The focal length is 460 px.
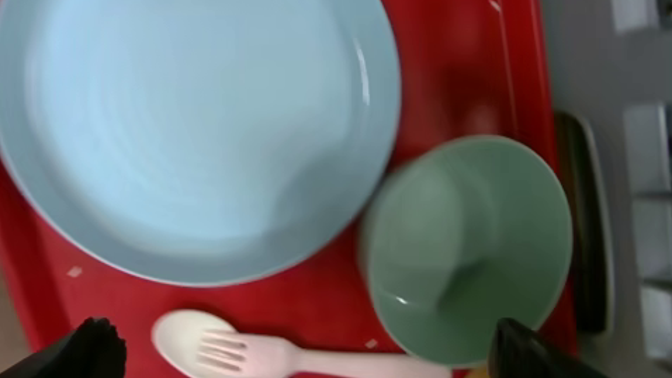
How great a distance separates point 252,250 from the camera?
0.234 meters

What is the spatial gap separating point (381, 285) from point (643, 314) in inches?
6.05

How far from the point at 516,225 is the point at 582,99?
8.0 cm

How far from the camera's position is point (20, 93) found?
18.6 centimetres

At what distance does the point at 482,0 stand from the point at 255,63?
0.138 m

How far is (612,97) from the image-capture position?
250mm

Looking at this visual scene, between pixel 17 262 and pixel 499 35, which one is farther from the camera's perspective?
pixel 499 35

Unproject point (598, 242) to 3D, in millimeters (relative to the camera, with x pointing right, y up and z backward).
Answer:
(159, -32, -286)

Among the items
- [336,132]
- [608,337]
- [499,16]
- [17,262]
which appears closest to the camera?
[17,262]

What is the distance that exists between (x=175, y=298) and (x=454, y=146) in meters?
0.158

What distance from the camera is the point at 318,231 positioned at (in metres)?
0.238

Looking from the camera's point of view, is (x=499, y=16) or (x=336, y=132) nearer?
(x=336, y=132)

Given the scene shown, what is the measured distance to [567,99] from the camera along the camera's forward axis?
274 mm

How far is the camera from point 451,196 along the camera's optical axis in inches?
10.74

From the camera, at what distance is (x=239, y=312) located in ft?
0.794

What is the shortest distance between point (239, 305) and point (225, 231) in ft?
0.137

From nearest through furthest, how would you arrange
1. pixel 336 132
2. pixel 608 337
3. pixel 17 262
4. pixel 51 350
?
pixel 51 350 < pixel 17 262 < pixel 336 132 < pixel 608 337

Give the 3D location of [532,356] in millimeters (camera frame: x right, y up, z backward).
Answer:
(34, -29, -81)

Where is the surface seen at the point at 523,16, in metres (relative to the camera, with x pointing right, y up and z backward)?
(0.107, 0.099, -0.265)

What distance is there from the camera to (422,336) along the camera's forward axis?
24.5 centimetres

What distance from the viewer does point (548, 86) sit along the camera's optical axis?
0.902ft

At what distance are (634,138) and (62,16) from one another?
0.945 ft

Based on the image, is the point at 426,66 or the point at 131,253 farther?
the point at 426,66
